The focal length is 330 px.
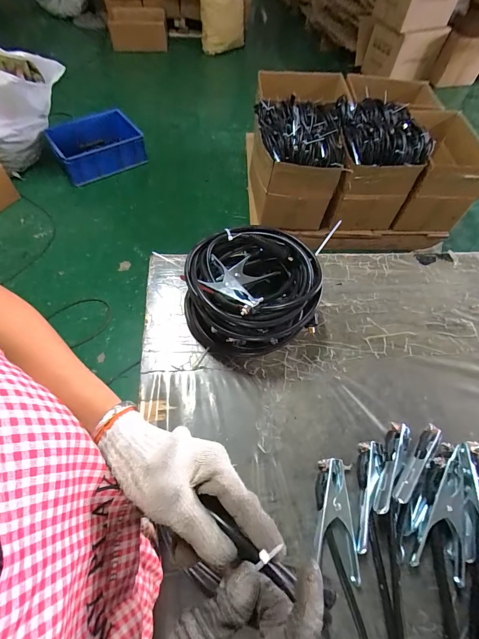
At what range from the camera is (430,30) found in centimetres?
177.8

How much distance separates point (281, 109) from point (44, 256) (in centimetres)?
129.3

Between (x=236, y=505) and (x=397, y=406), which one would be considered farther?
(x=397, y=406)

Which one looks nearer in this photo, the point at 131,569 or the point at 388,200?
the point at 131,569

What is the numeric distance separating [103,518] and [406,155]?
4.657 ft

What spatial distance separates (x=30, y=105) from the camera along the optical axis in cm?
168.0

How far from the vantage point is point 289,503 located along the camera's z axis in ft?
1.427

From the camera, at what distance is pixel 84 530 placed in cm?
22.1

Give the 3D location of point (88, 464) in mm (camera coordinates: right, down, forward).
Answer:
(-106, 102, 229)

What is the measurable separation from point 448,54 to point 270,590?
2.854 meters

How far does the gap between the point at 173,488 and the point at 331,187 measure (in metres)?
1.337

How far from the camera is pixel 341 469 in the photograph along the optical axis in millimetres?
443

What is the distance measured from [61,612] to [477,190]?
169.1cm

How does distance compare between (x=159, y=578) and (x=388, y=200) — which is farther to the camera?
(x=388, y=200)

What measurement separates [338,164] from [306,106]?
0.948ft

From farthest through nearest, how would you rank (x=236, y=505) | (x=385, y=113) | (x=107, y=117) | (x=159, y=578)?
(x=107, y=117) → (x=385, y=113) → (x=159, y=578) → (x=236, y=505)

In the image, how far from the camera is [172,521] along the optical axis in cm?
23.1

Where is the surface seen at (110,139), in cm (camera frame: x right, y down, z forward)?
(-74.8, -104.9, 190.0)

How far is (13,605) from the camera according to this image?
6.01 inches

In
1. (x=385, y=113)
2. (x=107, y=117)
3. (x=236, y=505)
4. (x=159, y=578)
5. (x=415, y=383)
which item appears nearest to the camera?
(x=236, y=505)

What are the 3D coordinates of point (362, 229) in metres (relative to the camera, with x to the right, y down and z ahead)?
(0.577, -0.422, 1.529)

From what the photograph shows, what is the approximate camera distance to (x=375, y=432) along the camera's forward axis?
48.1 centimetres

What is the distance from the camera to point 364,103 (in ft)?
4.128
